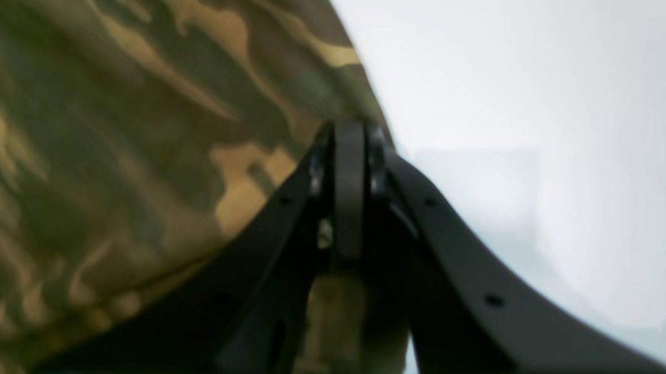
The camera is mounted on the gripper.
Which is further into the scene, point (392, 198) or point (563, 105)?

point (563, 105)

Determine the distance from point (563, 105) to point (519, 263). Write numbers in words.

six centimetres

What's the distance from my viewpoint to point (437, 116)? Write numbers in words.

twelve centimetres

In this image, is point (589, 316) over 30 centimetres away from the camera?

no

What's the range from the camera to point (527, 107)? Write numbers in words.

eleven centimetres

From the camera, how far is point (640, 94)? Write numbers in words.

eleven centimetres

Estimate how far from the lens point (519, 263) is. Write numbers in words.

twelve centimetres

